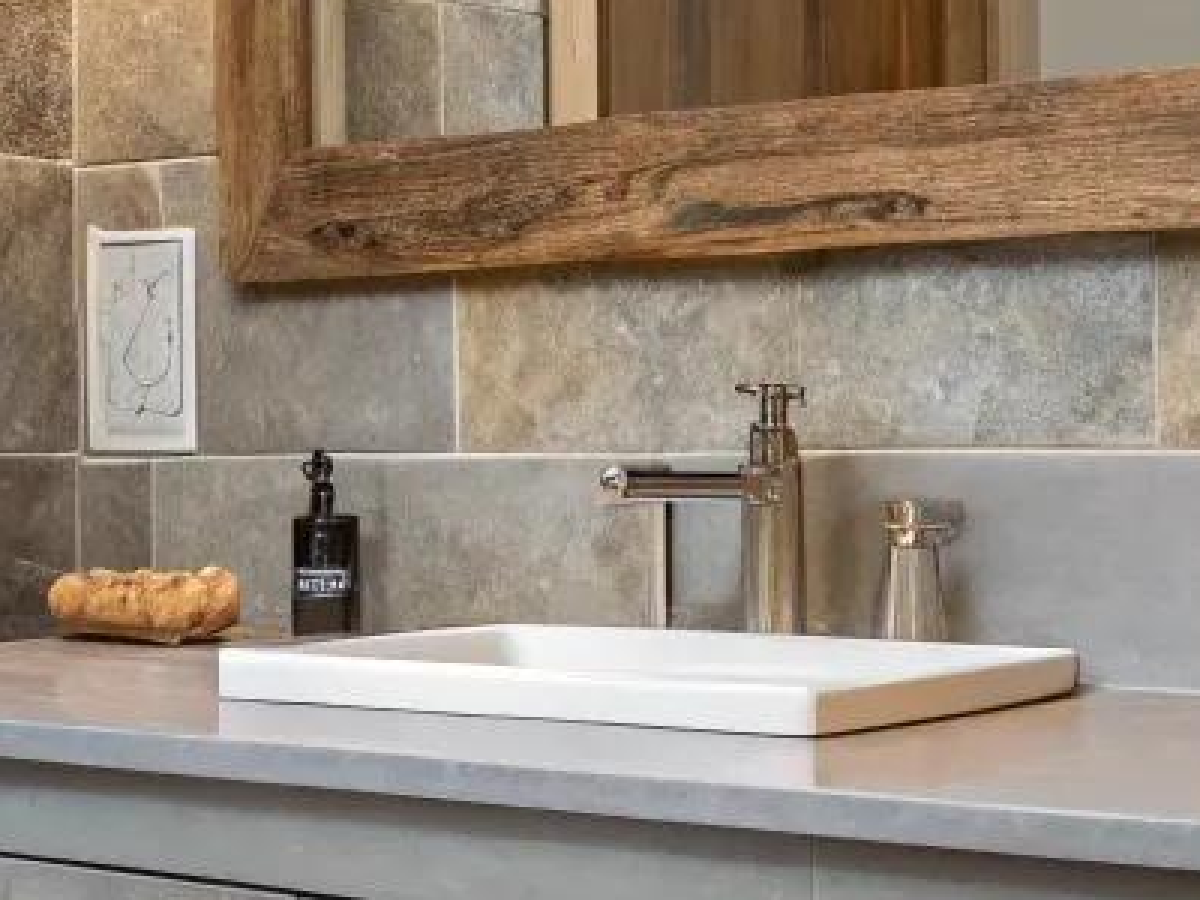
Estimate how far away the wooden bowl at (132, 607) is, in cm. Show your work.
Edge pixels: (47, 610), (241, 607)
Real span ≈ 16.1 cm
Apparent span = √((241 - 47)² + (610 - 607)²) = 194 px
Focal length ≈ 2750 px
Depth = focal length × real span / apparent span = 2750 × 16.1 / 194 = 228.2 cm
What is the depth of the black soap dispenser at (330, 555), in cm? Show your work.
Edge pixels: (322, 449), (318, 639)
Real span ≈ 15.6 cm
Apparent span = √((322 - 318)² + (639 - 449)²) = 190 px
Depth = focal length × real span / apparent span = 2750 × 15.6 / 190 = 225.8 cm
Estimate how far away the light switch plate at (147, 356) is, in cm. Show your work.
Edge pixels: (142, 229), (140, 458)
Real span ≈ 20.6 cm
Apparent span = √((142 - 140)² + (458 - 229)²) = 229 px
Depth = focal length × real span / apparent span = 2750 × 20.6 / 229 = 247.4 cm
